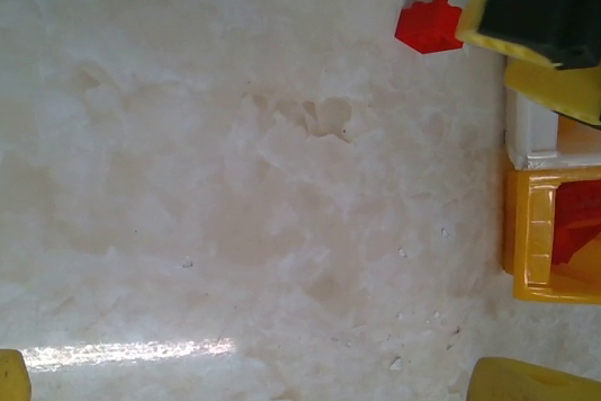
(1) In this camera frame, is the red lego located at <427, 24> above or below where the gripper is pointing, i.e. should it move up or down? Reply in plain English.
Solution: Move up in the image.
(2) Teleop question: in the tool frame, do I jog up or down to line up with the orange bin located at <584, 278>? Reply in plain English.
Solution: Go down.
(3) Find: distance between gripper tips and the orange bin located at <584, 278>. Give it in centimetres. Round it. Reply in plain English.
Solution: Estimated at 43 centimeters.
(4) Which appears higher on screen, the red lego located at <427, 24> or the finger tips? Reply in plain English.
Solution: In the 2D image, the red lego located at <427, 24> appears higher than the finger tips.
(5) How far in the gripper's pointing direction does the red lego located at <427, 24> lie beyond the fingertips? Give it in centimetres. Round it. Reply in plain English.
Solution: About 24 centimeters, forward only.
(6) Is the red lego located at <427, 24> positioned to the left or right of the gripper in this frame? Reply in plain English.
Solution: The red lego located at <427, 24>? right.
